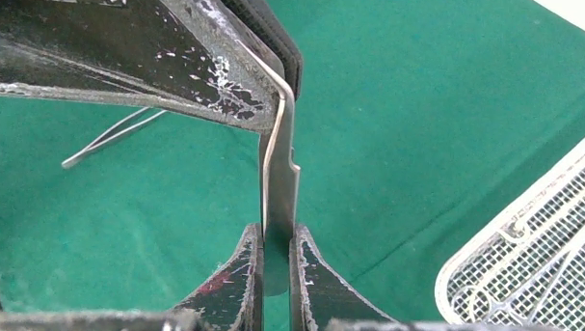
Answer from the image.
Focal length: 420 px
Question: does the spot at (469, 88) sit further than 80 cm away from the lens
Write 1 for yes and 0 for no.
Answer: 0

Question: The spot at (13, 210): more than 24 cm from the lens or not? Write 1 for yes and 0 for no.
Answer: 1

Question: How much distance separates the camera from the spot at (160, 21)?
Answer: 7.3 cm

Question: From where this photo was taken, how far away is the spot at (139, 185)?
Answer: 42.4 cm

